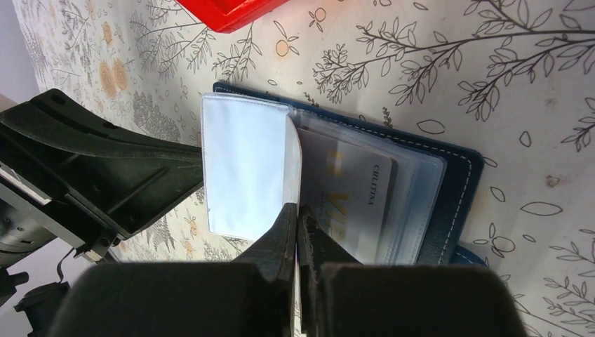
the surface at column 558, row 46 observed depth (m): 0.09
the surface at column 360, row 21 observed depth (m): 0.12
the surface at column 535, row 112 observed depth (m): 0.09
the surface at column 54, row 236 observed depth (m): 0.21
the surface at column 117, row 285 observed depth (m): 0.03
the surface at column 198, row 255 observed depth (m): 0.30
